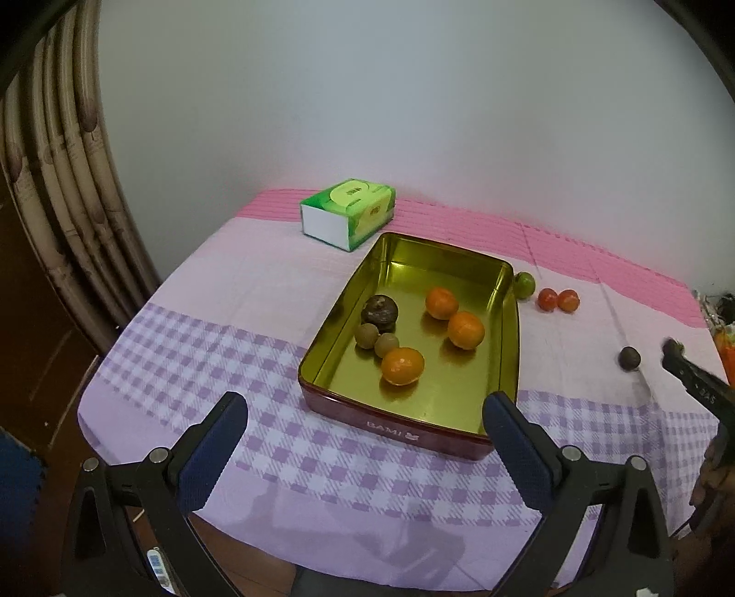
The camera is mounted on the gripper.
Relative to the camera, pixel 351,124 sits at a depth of 17.8 in.
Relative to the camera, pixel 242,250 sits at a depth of 16.2 in.
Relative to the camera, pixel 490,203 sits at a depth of 19.5 in.
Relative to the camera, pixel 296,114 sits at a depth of 17.9 in.
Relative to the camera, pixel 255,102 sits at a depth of 17.3 in.
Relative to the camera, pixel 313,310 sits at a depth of 12.7 in.
